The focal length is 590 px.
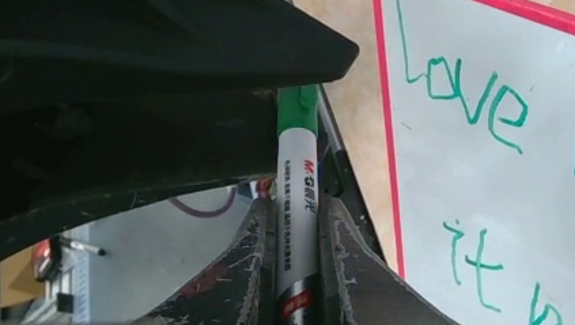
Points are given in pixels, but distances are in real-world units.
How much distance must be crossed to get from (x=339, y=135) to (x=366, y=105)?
0.141ft

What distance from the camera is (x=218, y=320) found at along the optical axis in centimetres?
7.3

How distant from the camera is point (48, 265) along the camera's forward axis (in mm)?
949

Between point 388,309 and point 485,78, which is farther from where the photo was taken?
point 485,78

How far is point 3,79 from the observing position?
109mm

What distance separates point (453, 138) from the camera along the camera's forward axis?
1.016ft

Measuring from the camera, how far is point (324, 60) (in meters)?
0.13

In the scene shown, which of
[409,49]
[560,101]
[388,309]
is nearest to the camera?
[388,309]

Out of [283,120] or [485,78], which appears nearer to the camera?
[283,120]

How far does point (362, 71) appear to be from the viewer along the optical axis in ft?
2.03

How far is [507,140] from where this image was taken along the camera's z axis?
0.893ft

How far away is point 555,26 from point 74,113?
175mm

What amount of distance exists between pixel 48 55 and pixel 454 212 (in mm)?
276

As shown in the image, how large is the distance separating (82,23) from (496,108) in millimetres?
201

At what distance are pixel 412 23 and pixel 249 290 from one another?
24.0 cm

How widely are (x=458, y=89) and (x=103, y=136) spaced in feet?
0.62

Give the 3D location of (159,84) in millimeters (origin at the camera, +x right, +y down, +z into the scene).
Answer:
(-26, -16, 122)

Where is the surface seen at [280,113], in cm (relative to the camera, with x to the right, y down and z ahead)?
(-0.2, -1.3, 15.8)

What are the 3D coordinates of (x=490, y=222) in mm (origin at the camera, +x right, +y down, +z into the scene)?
(110, 32, 314)

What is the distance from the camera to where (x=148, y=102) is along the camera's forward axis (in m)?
0.16

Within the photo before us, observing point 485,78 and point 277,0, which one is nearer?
point 277,0

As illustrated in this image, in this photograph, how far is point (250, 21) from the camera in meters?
0.14

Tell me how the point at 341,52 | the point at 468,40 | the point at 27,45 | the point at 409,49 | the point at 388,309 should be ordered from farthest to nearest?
the point at 409,49 → the point at 468,40 → the point at 341,52 → the point at 27,45 → the point at 388,309
